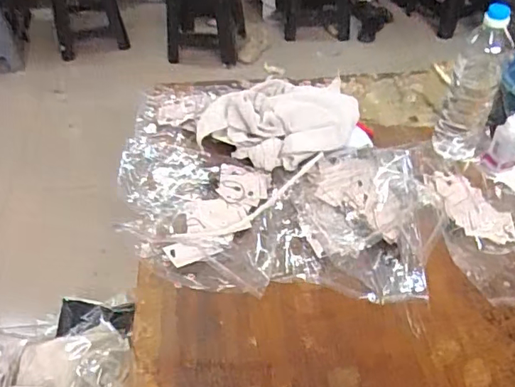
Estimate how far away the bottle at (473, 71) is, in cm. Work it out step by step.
Endpoints: (503, 2), (448, 158)
Actual size ≈ 27.5 cm
Size in the image = √((503 − 448)² + (158 − 2)²) = 165 px
Focal length ≈ 520 px
Depth = focal length × actual size ÷ size in the image = 520 × 27.5 ÷ 165 = 86.7 cm
